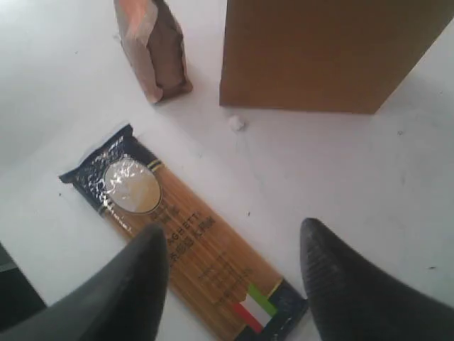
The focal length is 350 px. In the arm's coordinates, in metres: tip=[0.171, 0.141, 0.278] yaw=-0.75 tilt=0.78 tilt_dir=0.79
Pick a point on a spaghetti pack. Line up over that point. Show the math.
Spaghetti pack: pixel (192, 244)
Where the gripper would land: (212, 292)
Error right in the picture ≈ -0.022 m
Error up in the picture ≈ 0.045 m
Picture right, in the arm's axes = (cos(yaw), sin(yaw)) = (cos(-0.75), sin(-0.75)) = (0.732, -0.682)
Picture up, in the arm's axes = (-sin(yaw), cos(yaw)) = (0.682, 0.732)
Move = error right × picture right + error up × picture up = -0.022 × (0.732, -0.682) + 0.045 × (0.682, 0.732) = (0.015, 0.048) m
Target = tip + move = (0.171, 0.141) + (0.015, 0.048) = (0.186, 0.189) m
Distance to move = √(0.015² + 0.048²) = 0.050 m
Lined up before moving (within 0.02 m)? 0.050 ≥ 0.02, so no
